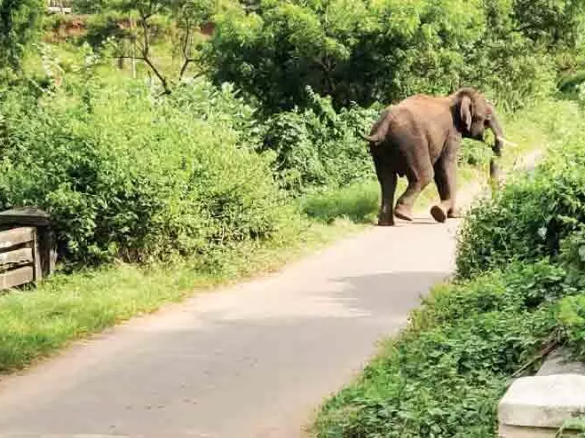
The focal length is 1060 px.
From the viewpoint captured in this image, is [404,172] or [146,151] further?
[404,172]

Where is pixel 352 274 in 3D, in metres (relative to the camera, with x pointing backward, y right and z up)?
(-12.71, 0.72, -0.66)

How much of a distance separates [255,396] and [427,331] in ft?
4.87

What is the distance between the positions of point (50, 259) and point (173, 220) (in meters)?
1.47

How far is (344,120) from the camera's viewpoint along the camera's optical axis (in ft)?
69.8

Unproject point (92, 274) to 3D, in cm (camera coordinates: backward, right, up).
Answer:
(-1160, -219, -61)

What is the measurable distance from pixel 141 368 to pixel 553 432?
4.36m

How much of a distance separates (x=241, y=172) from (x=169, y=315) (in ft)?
11.1

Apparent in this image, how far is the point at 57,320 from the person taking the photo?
9653mm

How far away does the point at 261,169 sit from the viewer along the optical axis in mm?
13855

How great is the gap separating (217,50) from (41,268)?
12559mm

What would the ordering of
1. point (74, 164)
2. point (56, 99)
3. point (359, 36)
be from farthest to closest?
point (359, 36)
point (56, 99)
point (74, 164)

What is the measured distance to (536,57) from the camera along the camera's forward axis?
102 ft

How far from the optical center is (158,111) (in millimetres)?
14183

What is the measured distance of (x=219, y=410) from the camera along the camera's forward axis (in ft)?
24.4

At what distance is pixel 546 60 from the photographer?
3196cm

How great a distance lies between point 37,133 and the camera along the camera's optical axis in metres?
13.0

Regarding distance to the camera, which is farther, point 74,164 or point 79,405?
point 74,164

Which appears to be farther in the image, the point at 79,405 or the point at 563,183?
the point at 563,183

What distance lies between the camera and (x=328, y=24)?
21546mm

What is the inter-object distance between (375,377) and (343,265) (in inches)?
229

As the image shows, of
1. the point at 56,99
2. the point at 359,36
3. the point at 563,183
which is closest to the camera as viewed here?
the point at 563,183

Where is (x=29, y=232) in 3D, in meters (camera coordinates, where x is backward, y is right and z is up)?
(-11.35, -2.83, -0.15)
